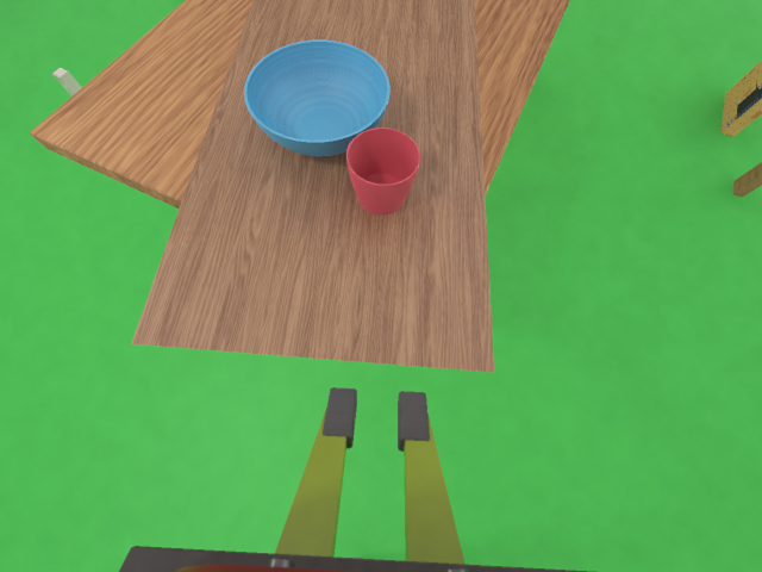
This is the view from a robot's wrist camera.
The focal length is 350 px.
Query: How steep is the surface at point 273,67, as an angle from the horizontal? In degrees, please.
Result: 74
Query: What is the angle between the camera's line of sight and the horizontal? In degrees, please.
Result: 67
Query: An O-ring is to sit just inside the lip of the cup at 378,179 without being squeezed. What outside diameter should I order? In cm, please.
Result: 7.3
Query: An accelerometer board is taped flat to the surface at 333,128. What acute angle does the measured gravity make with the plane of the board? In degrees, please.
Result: 90
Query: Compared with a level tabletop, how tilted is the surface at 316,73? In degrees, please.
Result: 56
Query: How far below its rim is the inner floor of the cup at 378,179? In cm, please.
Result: 6.0
